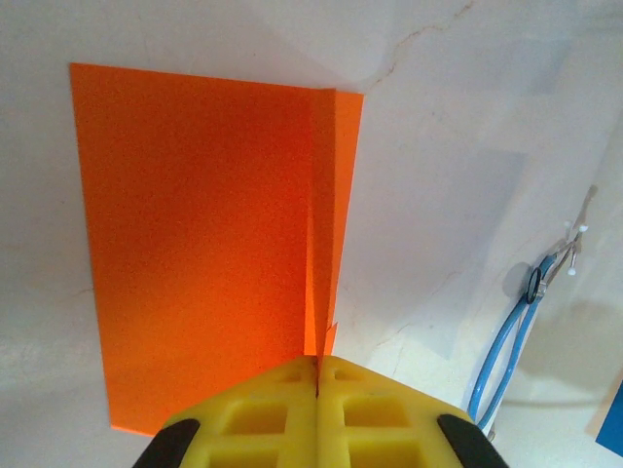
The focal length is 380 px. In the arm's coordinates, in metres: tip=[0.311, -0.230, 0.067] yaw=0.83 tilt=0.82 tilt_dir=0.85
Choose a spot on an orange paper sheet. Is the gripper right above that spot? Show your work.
Orange paper sheet: at (217, 179)
Where the gripper would land: (219, 307)
Offset right in the picture: about 0.005 m
Offset up in the picture: about 0.040 m
Picture right, in the arm's axes = (cos(yaw), sin(yaw)) = (cos(0.83), sin(0.83)) = (0.675, 0.738)
Picture up, in the arm's axes = (-sin(yaw), cos(yaw)) = (-0.738, 0.675)
Move = offset right * picture right + offset up * picture up = 0.005 * (0.675, 0.738) + 0.040 * (-0.738, 0.675) = (-0.026, 0.031) m
Goal = tip + move = (0.311, -0.230) + (-0.026, 0.031) = (0.285, -0.199) m
Distance to move = sqrt((-0.026)^2 + 0.031^2) = 0.040 m
Lined up (within 0.02 m)? 0.040 >= 0.02, so no
